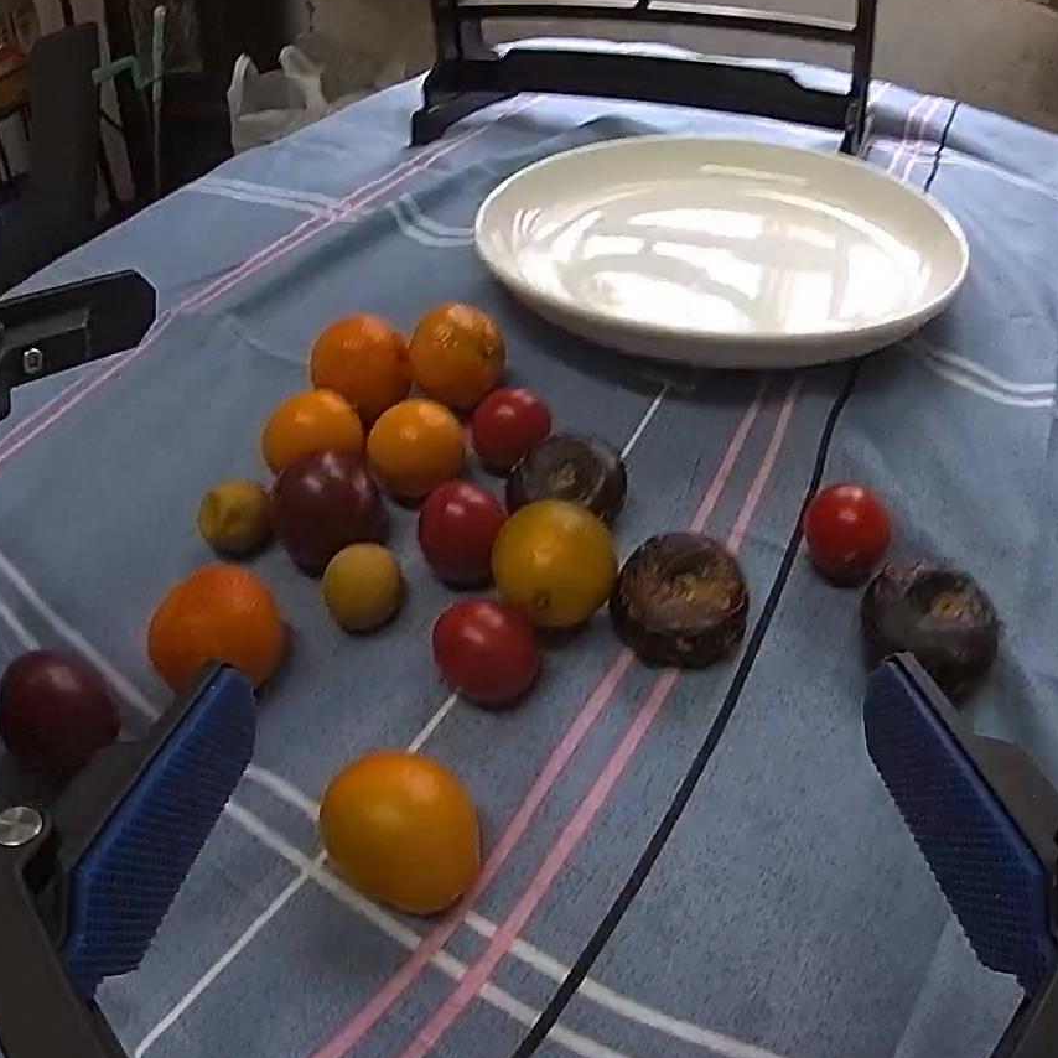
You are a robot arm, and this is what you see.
How far does the camera sit from the white plate (mm)?
=> 394
Across, is the dark wrinkled fruit near (678,610) bigger than 50 millimeters?
=> no
Hey, how wide's the red tomato near (485,643) (mm)?
=> 29
